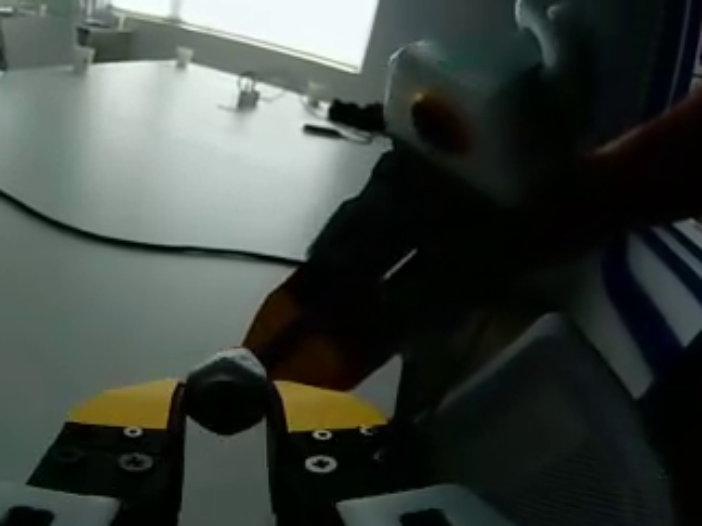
Q: Guess how far the spot at (x=83, y=462) is from the lens.
[A] 67 mm
[B] 40 mm
A: A
Q: How much more distant than the spot at (x=189, y=200) is the spot at (x=280, y=48)?
[A] 1024 mm
[B] 1826 mm
A: B
Q: Of the two, the spot at (x=48, y=284) and the spot at (x=551, y=369), which is closest to the camera?
[A] the spot at (x=551, y=369)
[B] the spot at (x=48, y=284)
A: A
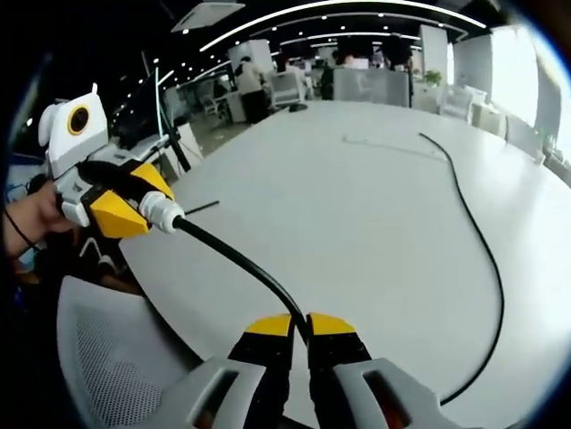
Q: Guess how far the spot at (x=342, y=150) is from the lens.
[A] 2637 mm
[B] 460 mm
[C] 823 mm
[D] 1474 mm
A: B
Q: Of the two, the spot at (x=326, y=243) and the spot at (x=164, y=154), which is closest to the camera?
[A] the spot at (x=326, y=243)
[B] the spot at (x=164, y=154)
A: A
